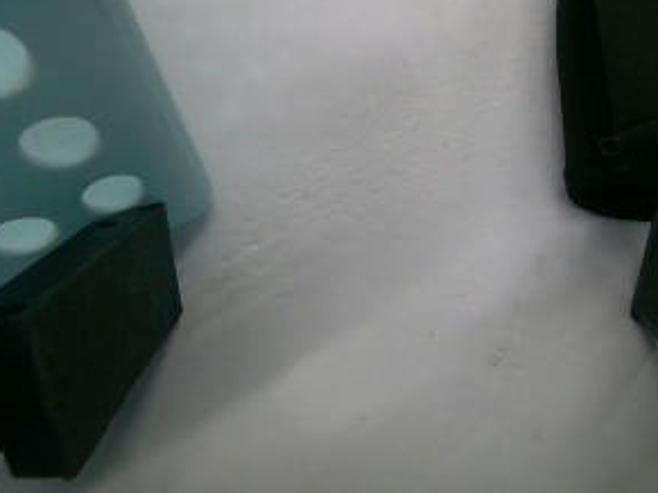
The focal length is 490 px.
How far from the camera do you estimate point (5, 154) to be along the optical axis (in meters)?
0.068

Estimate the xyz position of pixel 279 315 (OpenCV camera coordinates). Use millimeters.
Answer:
(-10, 14, 98)

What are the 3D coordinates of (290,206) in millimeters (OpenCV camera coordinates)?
(-8, -9, 108)

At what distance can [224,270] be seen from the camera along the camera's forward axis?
0.103 meters

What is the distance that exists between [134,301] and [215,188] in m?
0.040

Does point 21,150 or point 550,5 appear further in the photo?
point 550,5

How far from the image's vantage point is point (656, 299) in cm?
7.8

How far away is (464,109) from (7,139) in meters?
0.090

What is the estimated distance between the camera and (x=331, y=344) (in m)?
0.095

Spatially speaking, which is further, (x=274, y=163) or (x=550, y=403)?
(x=274, y=163)

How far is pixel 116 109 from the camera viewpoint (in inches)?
2.82

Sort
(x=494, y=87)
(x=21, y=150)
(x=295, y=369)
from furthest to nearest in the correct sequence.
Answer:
1. (x=494, y=87)
2. (x=295, y=369)
3. (x=21, y=150)

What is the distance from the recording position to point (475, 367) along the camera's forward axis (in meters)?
0.091

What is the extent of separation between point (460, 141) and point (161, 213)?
67 mm

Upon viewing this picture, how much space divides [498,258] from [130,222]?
0.069m

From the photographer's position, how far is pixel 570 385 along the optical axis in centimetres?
8.9

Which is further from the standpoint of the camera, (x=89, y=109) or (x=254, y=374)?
(x=254, y=374)

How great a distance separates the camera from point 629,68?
0.082 m

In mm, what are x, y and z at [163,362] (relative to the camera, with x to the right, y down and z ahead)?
(-31, 22, 96)

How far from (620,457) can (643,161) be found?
0.172 ft

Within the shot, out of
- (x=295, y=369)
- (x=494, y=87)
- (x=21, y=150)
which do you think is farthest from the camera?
(x=494, y=87)

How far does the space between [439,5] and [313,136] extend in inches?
2.13

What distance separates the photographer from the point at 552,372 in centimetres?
9.0
